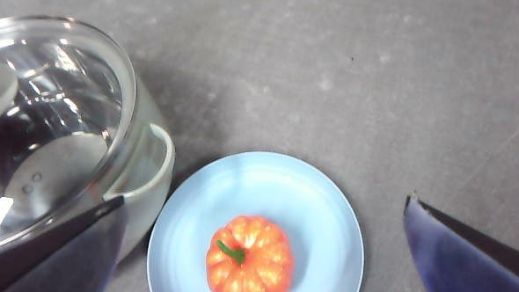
> Estimate how far from the lens the lid is. Use cm. Digits only.
41.5
> Estimate how far from the lens the plate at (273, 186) is. Use cm. Digits only.
42.3
